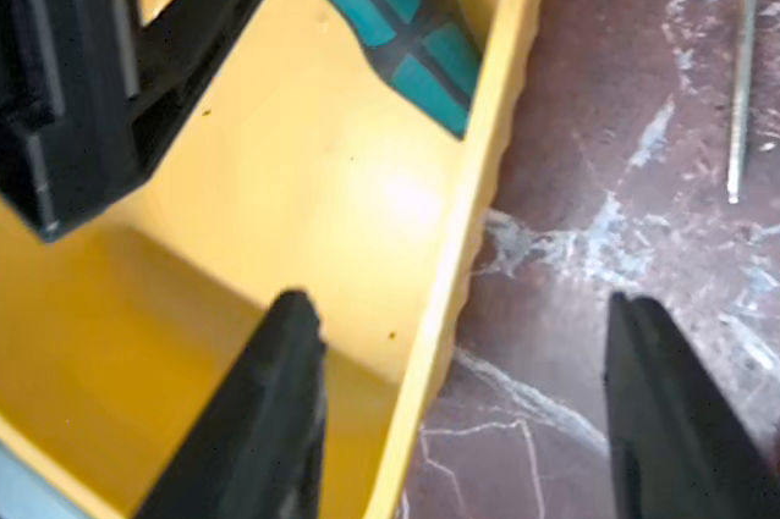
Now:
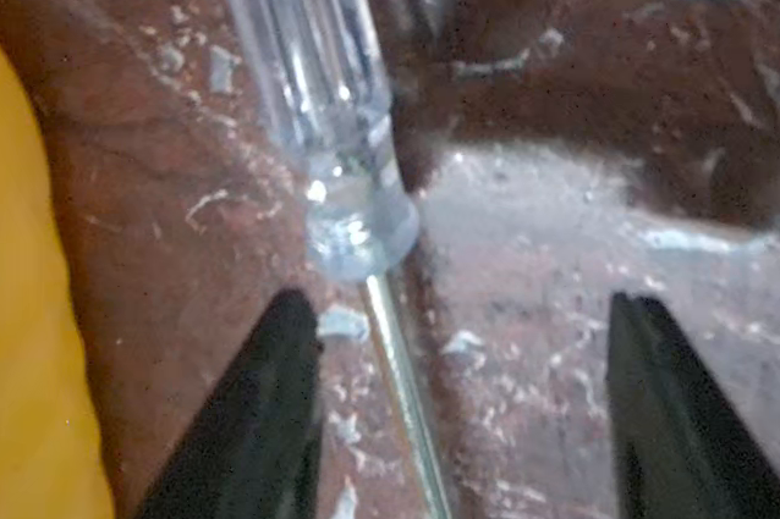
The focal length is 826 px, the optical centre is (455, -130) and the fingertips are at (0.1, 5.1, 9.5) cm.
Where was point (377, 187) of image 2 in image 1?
out of view
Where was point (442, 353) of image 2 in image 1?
[761, 14]
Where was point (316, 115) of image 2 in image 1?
out of view
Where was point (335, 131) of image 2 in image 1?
out of view
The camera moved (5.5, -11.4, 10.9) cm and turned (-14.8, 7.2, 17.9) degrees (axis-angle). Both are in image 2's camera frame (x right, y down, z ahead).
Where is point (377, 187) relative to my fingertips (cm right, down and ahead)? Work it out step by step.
In image 1: out of view, so can't triangulate
Estimated depth ≈ 11.0 cm
Right of the camera ≈ -1.0 cm
Down from the camera ≈ 4.0 cm
Offset = (right, down, depth) - fingertips = (-1.0, 4.0, 11.0) - (0.1, 5.1, 9.5) = (-1.1, -1.1, 1.5) cm
Between the fingers? no
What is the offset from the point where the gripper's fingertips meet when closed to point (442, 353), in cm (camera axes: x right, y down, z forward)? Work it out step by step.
In image 1: (761, 14)
Lens distortion: small
Without the rotation = (761, 14) rotated by (14.8, -7.2, -17.9) degrees = (645, -281)
Parallax in y = -281 - 353 = -634 px
Pixels from centre = -281 - (-130) = -151 px
Depth = (focal length * move down - pixels from centre * move ahead) / parallax = (826 * (-11.4) - (-151) * 10.9) / (-634) = (-9416.4 - (-1645.9)) / (-634) = -7770.5 / (-634) = 12.3 cm
Right of the camera ≈ -0.2 cm
Down from the camera ≈ 6.7 cm
Offset = (right, down, depth) - fingertips = (-0.2, 6.7, 12.3) - (0.1, 5.1, 9.5) = (-0.3, 1.6, 2.8) cm
Between the fingers? no
